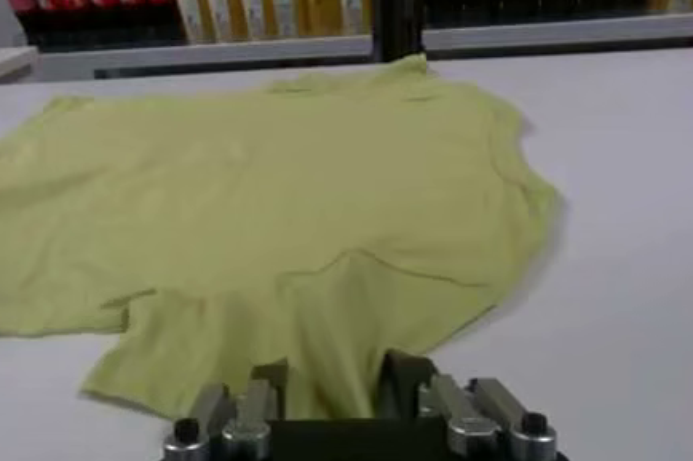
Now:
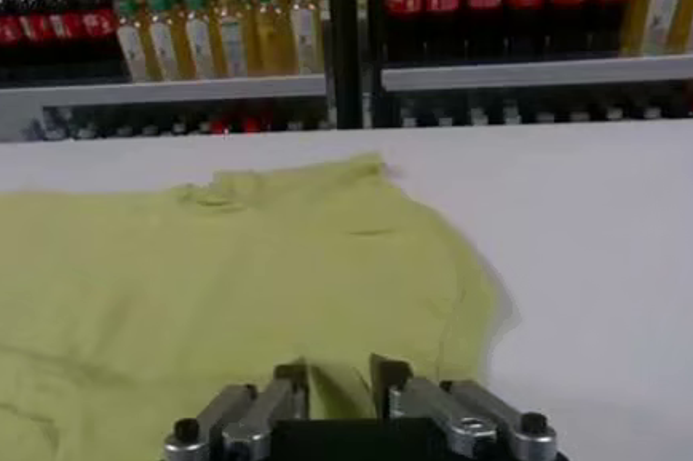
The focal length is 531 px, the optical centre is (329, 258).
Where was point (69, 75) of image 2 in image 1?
[130, 39]
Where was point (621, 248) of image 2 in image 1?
[646, 132]
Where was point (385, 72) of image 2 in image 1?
[425, 32]
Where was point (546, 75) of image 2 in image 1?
[577, 33]
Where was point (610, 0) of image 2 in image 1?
out of view
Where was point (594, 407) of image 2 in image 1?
[624, 219]
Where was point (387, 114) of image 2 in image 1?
hidden
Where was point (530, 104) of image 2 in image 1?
hidden
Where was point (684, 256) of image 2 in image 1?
out of view
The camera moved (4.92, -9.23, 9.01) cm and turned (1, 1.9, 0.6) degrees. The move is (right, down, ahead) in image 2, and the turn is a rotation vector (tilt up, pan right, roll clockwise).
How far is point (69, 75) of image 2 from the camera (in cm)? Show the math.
In image 1: (130, 39)
Lens distortion: small
With the camera's turn undone = (130, 39) rotated by (-1, -1.9, -0.6) degrees = (109, 49)
Shift in x = 109 − 69 = 40 px
Pixels from centre = 109 − 329 = -220 px
Depth = (focal length × move right − pixels from centre × move ahead) / shift = (531 × 4.92 − (-220) × 9.01) / 40 = (2612.52 − (-1982.2)) / 40 = 4594.72 / 40 = 114.9 cm
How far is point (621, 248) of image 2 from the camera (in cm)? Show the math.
In image 1: (646, 132)
Lens distortion: small
With the camera's turn undone = (646, 132) rotated by (-1, -1.9, -0.6) degrees = (620, 141)
Shift in y = 141 − 248 = -107 px
Pixels from centre = 141 − 258 = -117 px
Depth = (focal length × move down − pixels from centre × move ahead) / shift = (531 × (-9.23) − (-117) × 9.01) / (-107) = (-4901.13 − (-1054.17)) / (-107) = -3846.96 / (-107) = 36.0 cm
